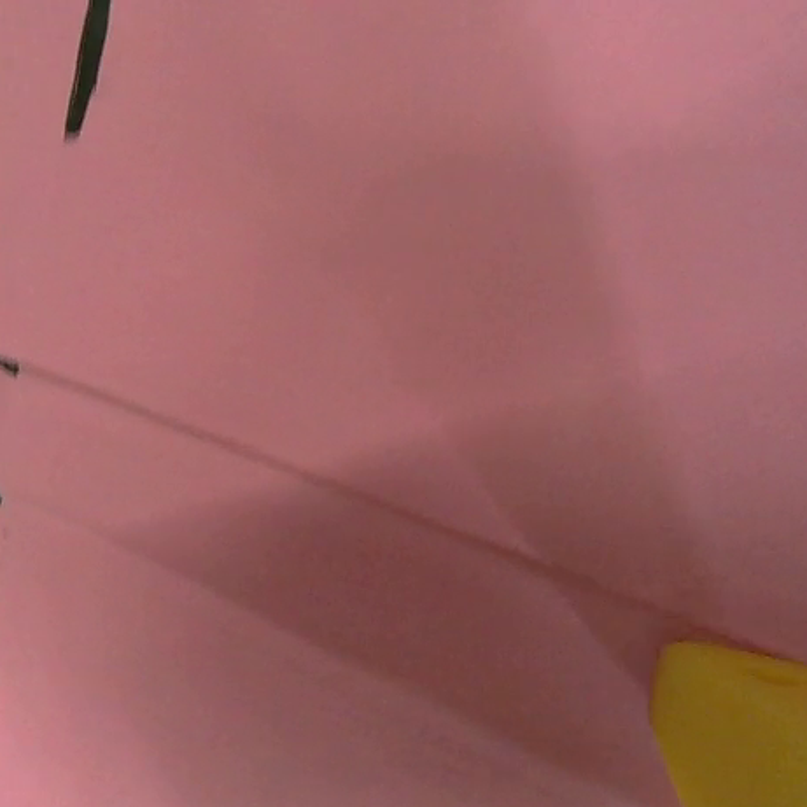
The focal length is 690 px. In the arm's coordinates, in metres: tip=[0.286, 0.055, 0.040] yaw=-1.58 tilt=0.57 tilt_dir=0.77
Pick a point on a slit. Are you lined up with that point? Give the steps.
Slit: pixel (95, 30)
Where the gripper would land: (382, 612)
Offset right in the picture ≈ -0.054 m
Offset up in the picture ≈ 0.111 m
Picture right, in the arm's axes = (cos(yaw), sin(yaw)) = (cos(-1.58), sin(-1.58)) = (-0.009, -1.000)
Picture up, in the arm's axes = (-sin(yaw), cos(yaw)) = (1.000, -0.009)
Move = offset right × picture right + offset up × picture up = -0.054 × (-0.009, -1.000) + 0.111 × (1.000, -0.009) = (0.111, 0.053) m
Target = tip + move = (0.286, 0.055) + (0.111, 0.053) = (0.397, 0.108) m
Distance to move = √(0.111² + 0.053²) = 0.123 m
Lined up (within 0.02 m)? 0.123 ≥ 0.02, so no
